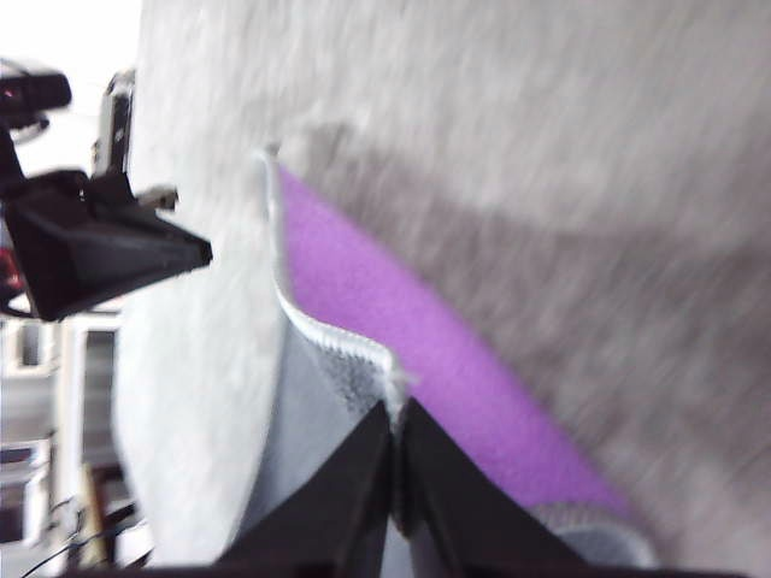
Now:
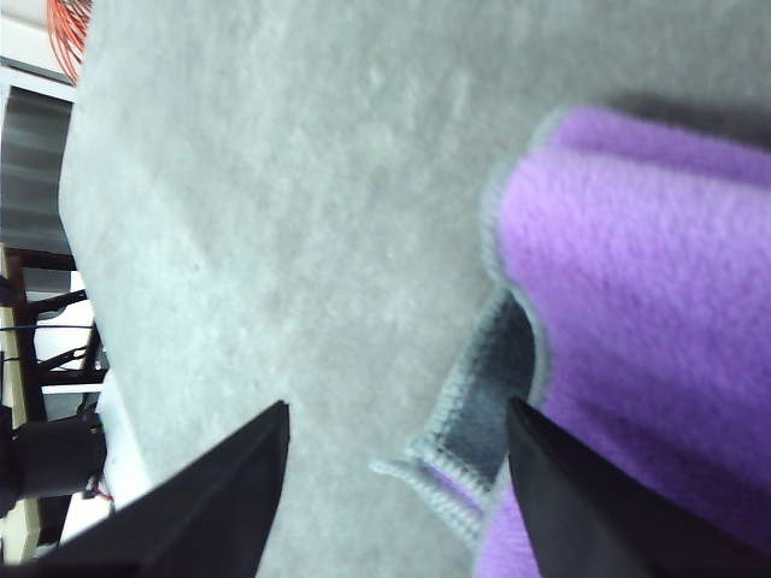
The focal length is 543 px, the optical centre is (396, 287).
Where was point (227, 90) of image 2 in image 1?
[183, 345]
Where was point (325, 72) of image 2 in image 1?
[215, 337]
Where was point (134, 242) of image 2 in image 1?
[153, 451]
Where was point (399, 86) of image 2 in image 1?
[237, 346]
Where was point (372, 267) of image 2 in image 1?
[239, 447]
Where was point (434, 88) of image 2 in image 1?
[246, 348]
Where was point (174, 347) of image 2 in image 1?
[176, 522]
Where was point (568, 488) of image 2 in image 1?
on the gripper
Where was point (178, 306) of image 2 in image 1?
[176, 492]
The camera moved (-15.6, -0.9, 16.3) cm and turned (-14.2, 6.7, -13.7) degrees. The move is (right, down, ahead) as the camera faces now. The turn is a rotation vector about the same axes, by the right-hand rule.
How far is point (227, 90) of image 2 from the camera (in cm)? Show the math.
Match in image 1: (183, 345)
Lens distortion: small
With the camera's turn undone = (183, 345) rotated by (14.2, -6.7, 13.7) degrees = (110, 146)
Parallax in x = 110 − 227 = -117 px
Pixels from centre = 110 − 396 = -286 px
Depth = (focal length × move right − pixels from centre × move ahead) ÷ parallax = (543 × (-15.6) − (-286) × 16.3) ÷ (-117) = (-8470.8 − (-4661.8)) ÷ (-117) = -3809 ÷ (-117) = 32.6 cm
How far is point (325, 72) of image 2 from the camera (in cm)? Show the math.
Match in image 1: (215, 337)
Lens distortion: small
With the camera's turn undone = (215, 337) rotated by (14.2, -6.7, 13.7) degrees = (147, 146)
Parallax in x = 147 − 325 = -178 px
Pixels from centre = 147 − 396 = -249 px
Depth = (focal length × move right − pixels from centre × move ahead) ÷ parallax = (543 × (-15.6) − (-249) × 16.3) ÷ (-178) = (-8470.8 − (-4058.7)) ÷ (-178) = -4412.1 ÷ (-178) = 24.8 cm
